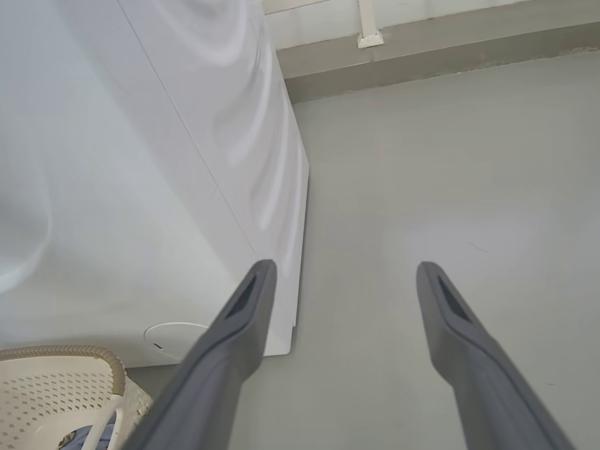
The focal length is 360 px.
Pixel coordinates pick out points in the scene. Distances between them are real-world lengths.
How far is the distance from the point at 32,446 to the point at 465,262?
2.208 ft

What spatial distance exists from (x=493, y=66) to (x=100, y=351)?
1.060m

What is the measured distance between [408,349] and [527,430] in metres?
0.429

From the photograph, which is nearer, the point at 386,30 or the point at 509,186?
the point at 509,186

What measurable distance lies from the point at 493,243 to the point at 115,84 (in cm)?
52.1

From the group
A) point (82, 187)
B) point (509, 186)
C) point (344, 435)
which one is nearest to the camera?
point (82, 187)

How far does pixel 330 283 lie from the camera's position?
1.843ft

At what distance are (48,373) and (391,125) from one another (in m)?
0.781

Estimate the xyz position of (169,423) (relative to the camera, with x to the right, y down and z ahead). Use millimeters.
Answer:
(-22, 34, 61)

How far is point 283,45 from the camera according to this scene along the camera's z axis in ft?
3.916

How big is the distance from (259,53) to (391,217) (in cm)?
33.7

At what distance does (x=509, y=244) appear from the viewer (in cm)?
51.7

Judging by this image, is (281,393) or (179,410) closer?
(179,410)

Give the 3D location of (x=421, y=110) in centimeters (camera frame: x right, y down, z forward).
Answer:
(29.7, -28.1, 85.5)

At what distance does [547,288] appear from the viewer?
45.1 centimetres

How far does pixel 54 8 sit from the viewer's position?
0.197m

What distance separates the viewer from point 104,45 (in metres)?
0.223

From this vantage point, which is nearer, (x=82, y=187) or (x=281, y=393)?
(x=82, y=187)

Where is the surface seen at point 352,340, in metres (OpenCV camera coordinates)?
(0.073, 0.160, 0.483)

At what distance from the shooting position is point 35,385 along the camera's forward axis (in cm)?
48.2

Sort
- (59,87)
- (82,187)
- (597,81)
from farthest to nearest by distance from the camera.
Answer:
(597,81)
(82,187)
(59,87)

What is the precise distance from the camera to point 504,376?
0.215ft

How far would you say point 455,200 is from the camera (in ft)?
2.010
